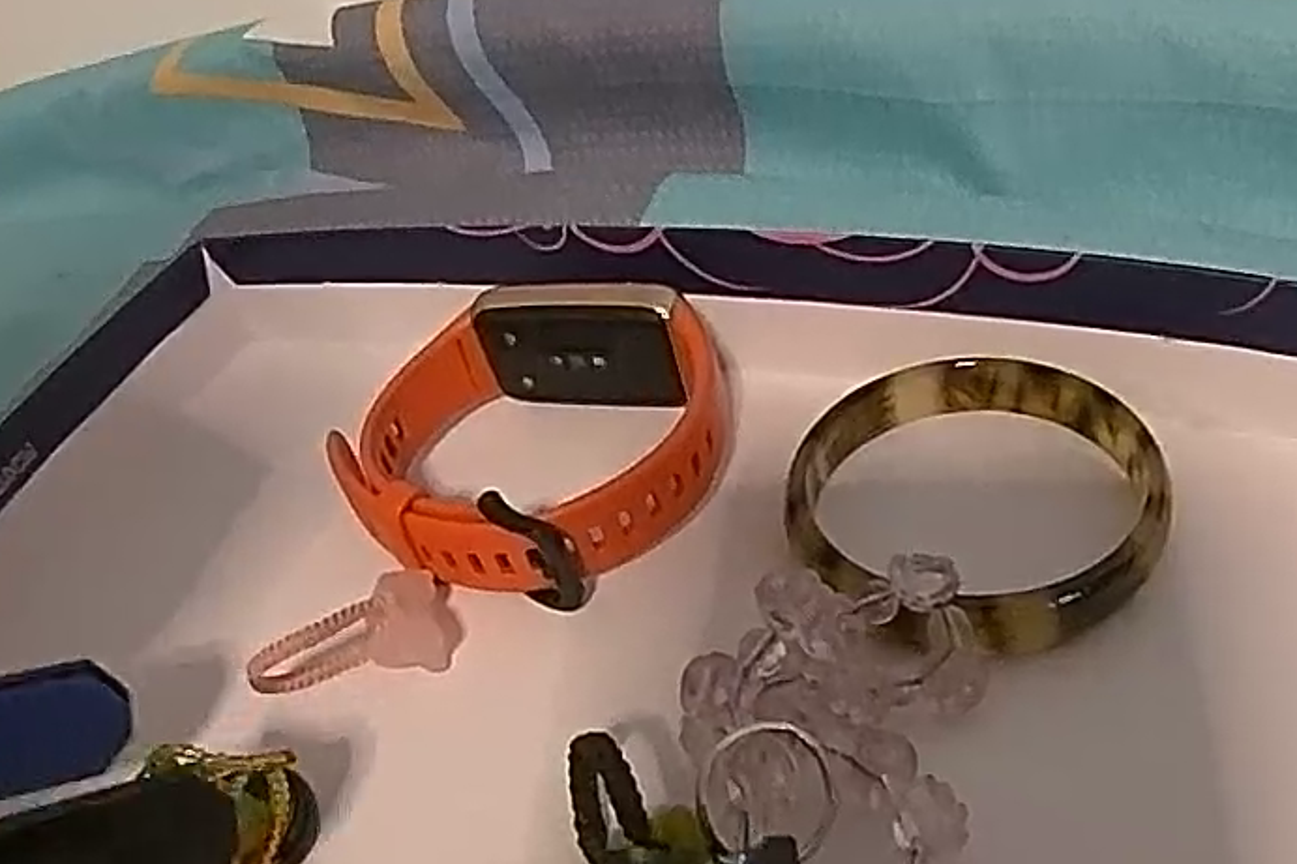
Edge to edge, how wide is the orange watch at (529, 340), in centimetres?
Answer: ~6.6 cm
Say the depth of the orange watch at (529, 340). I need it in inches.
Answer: ~8.3 in
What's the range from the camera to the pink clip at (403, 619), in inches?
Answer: ~7.2 in
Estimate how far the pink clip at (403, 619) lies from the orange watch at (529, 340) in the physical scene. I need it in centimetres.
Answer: ~6.2 cm
